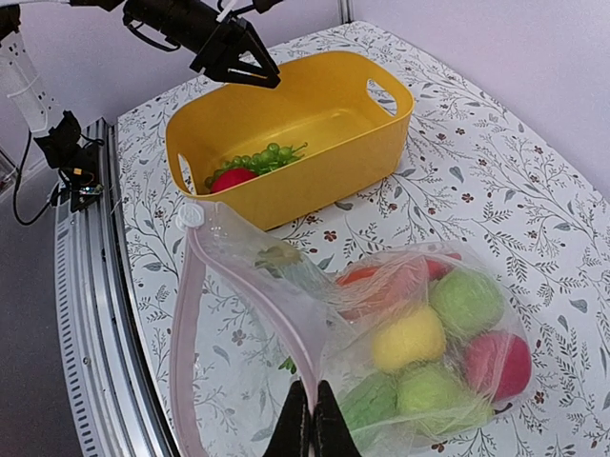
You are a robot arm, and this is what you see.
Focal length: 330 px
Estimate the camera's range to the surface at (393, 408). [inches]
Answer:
9.3
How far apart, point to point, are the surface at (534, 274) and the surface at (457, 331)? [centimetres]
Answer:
16.5
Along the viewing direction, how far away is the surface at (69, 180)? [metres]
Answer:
0.531
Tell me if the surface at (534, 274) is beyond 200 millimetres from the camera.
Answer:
yes
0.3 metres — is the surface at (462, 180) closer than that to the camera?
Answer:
no
